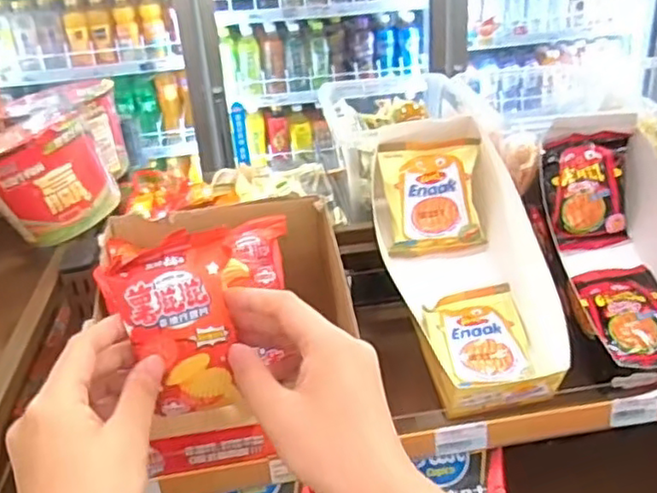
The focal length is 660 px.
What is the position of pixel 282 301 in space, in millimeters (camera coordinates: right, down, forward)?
(-26, 31, 373)

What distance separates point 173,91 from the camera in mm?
2218

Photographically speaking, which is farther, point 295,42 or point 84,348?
point 295,42

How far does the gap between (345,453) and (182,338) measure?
0.123 metres

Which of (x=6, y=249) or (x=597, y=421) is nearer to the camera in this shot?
(x=597, y=421)

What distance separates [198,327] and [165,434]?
12.7 cm

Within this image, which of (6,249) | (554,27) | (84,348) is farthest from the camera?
(554,27)

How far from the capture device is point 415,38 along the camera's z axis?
83.79 inches

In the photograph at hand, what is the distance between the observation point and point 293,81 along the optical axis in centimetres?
213.4

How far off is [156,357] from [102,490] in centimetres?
8.8

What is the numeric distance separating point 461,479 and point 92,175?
18.42 inches

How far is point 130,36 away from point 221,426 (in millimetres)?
1779

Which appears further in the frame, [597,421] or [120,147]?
[120,147]

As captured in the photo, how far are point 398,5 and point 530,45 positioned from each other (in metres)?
0.497

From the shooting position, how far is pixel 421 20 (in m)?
2.092

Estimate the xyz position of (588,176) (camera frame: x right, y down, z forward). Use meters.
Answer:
(0.235, -0.064, 0.596)

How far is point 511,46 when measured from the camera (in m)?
2.223

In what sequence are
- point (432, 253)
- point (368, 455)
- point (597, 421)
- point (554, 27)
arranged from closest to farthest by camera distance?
point (368, 455) < point (597, 421) < point (432, 253) < point (554, 27)

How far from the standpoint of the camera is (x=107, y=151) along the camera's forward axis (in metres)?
0.790

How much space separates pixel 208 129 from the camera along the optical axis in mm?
1925

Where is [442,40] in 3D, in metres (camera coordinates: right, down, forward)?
(0.342, -0.618, 1.978)

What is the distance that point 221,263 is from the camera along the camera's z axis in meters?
0.383

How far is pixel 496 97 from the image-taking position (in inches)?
91.75
